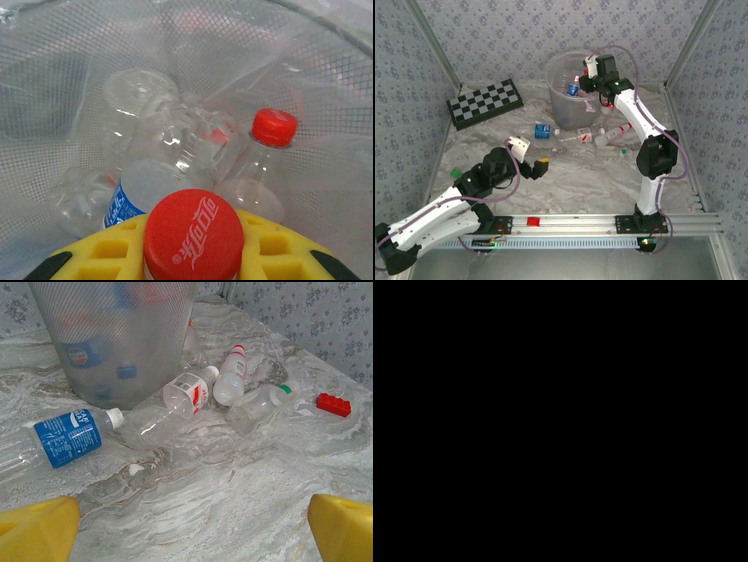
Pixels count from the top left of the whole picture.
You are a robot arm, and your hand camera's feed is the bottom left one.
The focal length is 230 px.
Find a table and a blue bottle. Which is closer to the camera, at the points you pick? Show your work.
Table: at (233, 497), depth: about 33.4 cm
Blue bottle: at (58, 439), depth: about 28.8 cm
Compare the depths: 28.8 < 33.4
Closer to the camera: blue bottle
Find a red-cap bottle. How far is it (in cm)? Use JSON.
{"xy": [228, 384], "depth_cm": 40.1}
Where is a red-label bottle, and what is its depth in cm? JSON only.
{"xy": [177, 398], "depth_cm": 36.2}
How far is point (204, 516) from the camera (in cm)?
31.1
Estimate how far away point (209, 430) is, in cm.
40.9
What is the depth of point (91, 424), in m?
0.311
